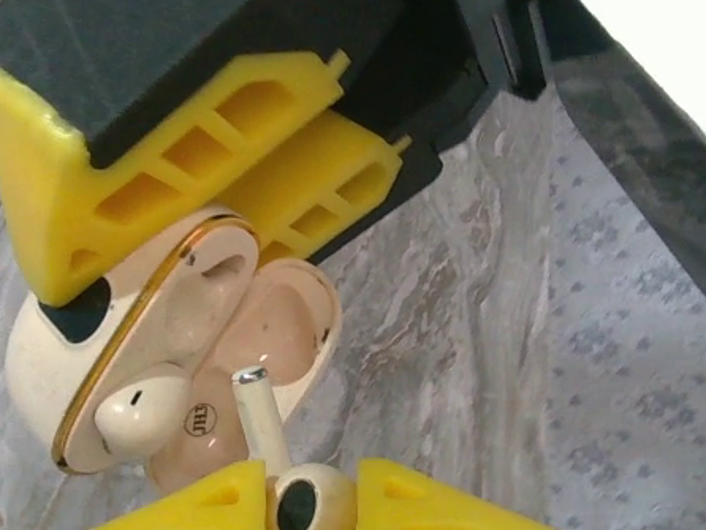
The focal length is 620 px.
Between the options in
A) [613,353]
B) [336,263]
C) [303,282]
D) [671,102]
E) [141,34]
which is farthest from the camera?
[613,353]

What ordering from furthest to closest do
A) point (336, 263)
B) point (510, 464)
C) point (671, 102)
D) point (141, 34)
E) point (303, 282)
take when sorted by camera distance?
1. point (510, 464)
2. point (336, 263)
3. point (303, 282)
4. point (141, 34)
5. point (671, 102)

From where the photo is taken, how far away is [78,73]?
3.24 inches

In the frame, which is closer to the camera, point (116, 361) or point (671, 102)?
point (671, 102)

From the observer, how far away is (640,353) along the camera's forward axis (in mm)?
609

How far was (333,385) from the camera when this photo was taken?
0.413 metres

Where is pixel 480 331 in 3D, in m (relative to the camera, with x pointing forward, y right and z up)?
(0.549, 0.110, -0.058)

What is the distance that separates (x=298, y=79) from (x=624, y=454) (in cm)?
61.1

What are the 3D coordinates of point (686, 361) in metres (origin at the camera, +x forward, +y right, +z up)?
(0.583, 0.301, -0.088)

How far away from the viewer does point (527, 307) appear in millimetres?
617

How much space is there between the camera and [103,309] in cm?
9.8

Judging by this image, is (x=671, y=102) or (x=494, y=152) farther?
(x=494, y=152)

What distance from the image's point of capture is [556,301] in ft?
2.182

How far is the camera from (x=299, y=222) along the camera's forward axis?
122 mm

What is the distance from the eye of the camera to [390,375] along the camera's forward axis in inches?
17.97

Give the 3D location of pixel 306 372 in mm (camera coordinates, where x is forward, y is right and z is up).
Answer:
(115, -9, -20)

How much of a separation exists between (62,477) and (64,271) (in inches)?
8.96

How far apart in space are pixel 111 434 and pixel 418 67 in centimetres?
8.2

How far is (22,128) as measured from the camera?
0.280 feet

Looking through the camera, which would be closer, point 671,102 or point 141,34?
point 671,102

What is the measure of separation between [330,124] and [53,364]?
65 mm

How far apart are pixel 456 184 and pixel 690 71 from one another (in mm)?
489

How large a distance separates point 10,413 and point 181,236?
21.9 cm
